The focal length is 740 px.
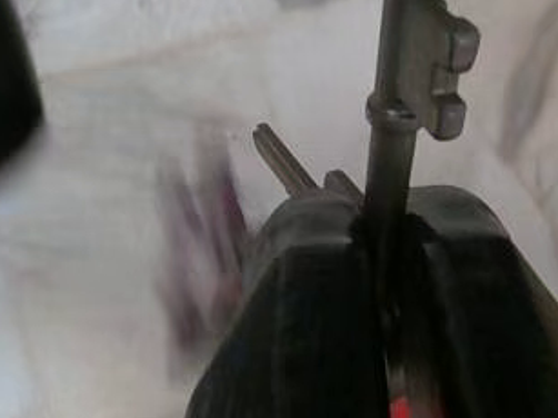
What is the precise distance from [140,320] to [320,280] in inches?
28.50

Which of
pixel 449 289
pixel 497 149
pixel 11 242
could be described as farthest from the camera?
pixel 497 149

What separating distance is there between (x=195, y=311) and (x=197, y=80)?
246mm

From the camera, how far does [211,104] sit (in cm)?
80.4

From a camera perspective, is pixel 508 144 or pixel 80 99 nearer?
pixel 80 99

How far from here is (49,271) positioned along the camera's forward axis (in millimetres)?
753

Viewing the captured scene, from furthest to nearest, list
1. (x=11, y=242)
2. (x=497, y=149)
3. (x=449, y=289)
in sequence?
(x=497, y=149) → (x=11, y=242) → (x=449, y=289)

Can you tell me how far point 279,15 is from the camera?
0.830m

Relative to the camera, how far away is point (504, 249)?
73mm

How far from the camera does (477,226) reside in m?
0.076

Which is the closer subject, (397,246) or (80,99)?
(397,246)

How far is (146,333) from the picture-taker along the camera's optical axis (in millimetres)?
772

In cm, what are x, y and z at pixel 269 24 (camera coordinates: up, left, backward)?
(20.8, 1.0, -82.6)

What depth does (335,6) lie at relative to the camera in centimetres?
84.7

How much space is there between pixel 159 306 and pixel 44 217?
144 millimetres

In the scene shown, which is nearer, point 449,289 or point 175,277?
point 449,289

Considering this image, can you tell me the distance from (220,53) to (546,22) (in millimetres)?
428

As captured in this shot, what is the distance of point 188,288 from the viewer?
785mm

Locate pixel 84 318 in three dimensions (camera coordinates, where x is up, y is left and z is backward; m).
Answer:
(-0.109, 0.192, -0.758)

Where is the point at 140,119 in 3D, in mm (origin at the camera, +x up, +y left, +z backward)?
(94, 144, -785)

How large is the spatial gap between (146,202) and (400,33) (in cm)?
71.7

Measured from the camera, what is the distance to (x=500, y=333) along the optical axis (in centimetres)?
6.1
